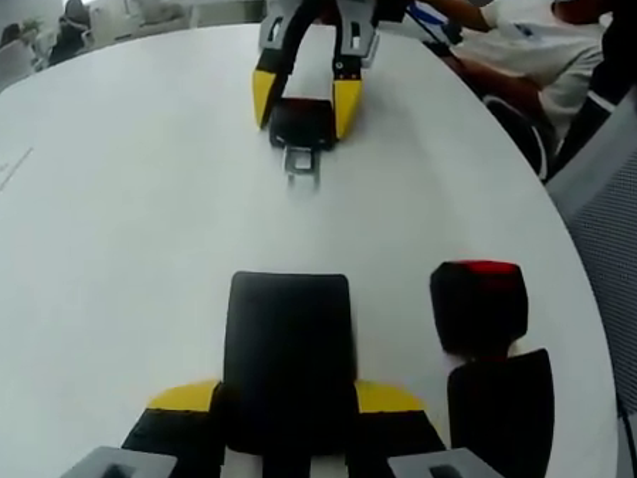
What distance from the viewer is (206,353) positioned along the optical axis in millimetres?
130

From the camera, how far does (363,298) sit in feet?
0.522

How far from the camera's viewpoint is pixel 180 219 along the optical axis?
0.178 m

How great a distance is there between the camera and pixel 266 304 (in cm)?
11.4

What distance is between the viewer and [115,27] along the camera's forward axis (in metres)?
2.424

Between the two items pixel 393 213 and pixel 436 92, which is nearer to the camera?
pixel 393 213

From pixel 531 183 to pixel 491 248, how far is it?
13.3cm

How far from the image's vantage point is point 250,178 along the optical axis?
207 millimetres

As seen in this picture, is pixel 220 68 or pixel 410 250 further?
pixel 220 68

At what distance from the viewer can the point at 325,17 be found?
9.41 inches

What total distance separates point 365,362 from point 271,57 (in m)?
0.240

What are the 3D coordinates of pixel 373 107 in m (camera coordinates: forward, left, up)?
(0.296, -0.062, 0.139)

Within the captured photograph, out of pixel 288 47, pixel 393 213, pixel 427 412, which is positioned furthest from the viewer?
pixel 288 47

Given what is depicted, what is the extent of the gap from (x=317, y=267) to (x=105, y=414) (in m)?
0.139

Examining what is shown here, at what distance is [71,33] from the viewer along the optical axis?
197.2 centimetres

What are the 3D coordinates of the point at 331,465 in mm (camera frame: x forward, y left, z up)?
(105, -9, -99)

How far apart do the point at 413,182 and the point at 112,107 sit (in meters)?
0.338

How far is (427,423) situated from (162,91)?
38.6 centimetres

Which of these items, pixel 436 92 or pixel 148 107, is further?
pixel 436 92

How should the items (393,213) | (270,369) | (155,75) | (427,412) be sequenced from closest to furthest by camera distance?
(270,369) < (427,412) < (393,213) < (155,75)

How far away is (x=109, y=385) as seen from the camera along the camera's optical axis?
0.360 ft

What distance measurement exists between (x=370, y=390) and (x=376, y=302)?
6.6 centimetres

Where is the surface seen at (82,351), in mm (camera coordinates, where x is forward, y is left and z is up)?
(116, 124, -61)
